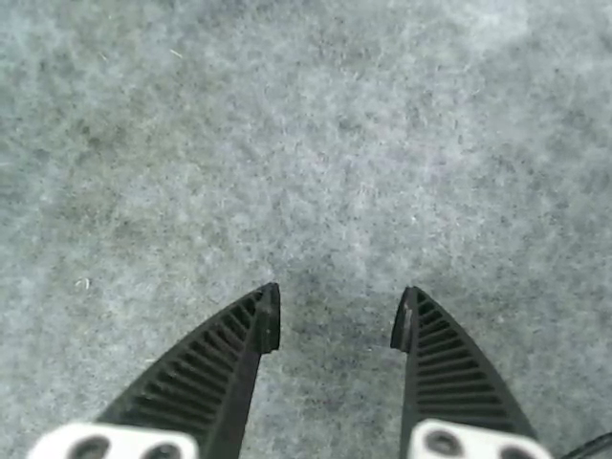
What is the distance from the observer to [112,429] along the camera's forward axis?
0.07m

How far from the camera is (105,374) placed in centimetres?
13.4

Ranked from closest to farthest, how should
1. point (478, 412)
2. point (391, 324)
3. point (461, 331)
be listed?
1. point (478, 412)
2. point (461, 331)
3. point (391, 324)

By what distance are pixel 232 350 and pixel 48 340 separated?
0.07 metres

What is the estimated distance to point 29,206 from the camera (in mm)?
139

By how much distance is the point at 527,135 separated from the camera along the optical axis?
142 mm

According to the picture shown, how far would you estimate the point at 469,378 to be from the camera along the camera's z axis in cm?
9.2

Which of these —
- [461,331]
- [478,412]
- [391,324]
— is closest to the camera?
[478,412]

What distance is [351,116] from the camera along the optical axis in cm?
14.2

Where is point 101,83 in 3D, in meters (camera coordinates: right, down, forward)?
(-0.071, -0.048, 0.143)

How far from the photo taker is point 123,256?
13.8 cm

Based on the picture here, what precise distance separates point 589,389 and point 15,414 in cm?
17.9

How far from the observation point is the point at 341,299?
0.14 meters

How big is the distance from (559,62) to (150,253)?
14.8 cm

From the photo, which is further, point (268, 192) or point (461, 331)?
point (268, 192)

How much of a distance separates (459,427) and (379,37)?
0.12m

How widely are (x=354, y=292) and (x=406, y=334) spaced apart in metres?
0.03

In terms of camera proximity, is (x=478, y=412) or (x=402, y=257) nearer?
(x=478, y=412)

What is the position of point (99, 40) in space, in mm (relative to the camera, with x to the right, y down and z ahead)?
(-72, -63, 144)

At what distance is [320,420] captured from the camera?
13.2 cm

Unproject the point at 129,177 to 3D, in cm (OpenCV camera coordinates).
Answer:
(-6.0, -1.7, 14.0)

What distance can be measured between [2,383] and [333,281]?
0.11 metres
